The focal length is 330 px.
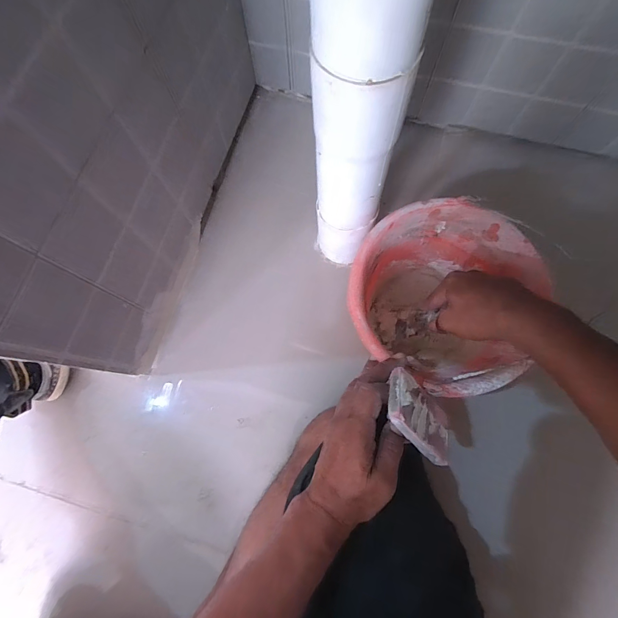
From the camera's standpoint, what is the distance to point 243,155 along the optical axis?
2.133 feet

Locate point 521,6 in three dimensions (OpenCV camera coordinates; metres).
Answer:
(0.282, -0.400, 0.440)

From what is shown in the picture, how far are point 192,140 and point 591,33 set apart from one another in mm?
570

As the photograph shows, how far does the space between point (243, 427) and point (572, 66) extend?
737 mm

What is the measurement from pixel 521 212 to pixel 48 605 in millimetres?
1032

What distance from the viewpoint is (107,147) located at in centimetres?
35.0

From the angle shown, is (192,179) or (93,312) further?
(192,179)

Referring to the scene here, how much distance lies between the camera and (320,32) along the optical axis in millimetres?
243

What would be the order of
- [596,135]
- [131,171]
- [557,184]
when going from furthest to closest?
[557,184]
[596,135]
[131,171]

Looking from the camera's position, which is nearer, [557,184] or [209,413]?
[209,413]

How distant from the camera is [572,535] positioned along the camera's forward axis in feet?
1.559

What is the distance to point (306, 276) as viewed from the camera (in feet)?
1.901

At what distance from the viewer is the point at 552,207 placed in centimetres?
68.2

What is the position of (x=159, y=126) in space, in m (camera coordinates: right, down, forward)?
(-0.190, -0.231, 0.421)

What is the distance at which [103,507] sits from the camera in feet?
1.666

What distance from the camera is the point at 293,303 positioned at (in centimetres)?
56.7

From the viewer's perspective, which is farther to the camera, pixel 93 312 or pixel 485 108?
pixel 485 108

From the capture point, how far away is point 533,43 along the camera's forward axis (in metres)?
0.475

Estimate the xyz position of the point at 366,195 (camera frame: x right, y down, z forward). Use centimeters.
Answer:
(7.0, -13.9, 40.7)

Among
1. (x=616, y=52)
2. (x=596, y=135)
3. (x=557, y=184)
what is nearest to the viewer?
(x=616, y=52)

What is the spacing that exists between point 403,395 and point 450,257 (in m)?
0.290

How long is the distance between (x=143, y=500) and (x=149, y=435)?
0.313ft

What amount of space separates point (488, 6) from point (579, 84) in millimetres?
192
